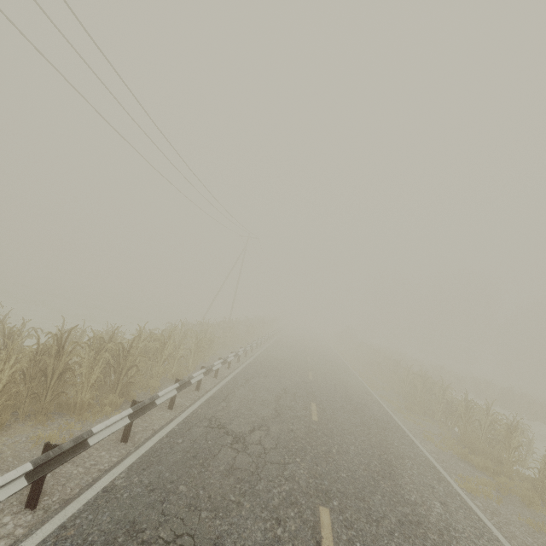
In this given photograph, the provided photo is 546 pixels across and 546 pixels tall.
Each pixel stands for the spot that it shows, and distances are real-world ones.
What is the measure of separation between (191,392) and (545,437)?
2417cm

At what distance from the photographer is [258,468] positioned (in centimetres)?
557

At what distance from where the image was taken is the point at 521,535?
5895 millimetres

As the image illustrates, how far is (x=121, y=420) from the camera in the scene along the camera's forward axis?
5.21m

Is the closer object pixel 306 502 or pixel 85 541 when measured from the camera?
pixel 85 541

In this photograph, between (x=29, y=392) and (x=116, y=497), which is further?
(x=29, y=392)

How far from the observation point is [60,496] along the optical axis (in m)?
4.10

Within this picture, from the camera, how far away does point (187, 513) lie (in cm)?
410

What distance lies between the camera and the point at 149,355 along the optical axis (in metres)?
9.55

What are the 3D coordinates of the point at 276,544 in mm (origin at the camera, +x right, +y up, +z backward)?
(54, -3857, -3875)

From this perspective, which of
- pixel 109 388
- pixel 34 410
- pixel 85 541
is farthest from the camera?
pixel 109 388

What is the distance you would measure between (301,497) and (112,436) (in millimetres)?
4187

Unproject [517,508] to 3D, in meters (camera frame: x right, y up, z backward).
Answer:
(6.22, -6.00, -6.95)

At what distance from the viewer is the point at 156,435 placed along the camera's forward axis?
20.1 ft

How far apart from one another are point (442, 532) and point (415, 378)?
11595 millimetres

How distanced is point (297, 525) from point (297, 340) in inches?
1155

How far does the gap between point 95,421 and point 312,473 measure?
509 cm

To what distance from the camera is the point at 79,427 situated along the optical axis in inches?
232

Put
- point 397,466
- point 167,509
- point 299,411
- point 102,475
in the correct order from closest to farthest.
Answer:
1. point 167,509
2. point 102,475
3. point 397,466
4. point 299,411
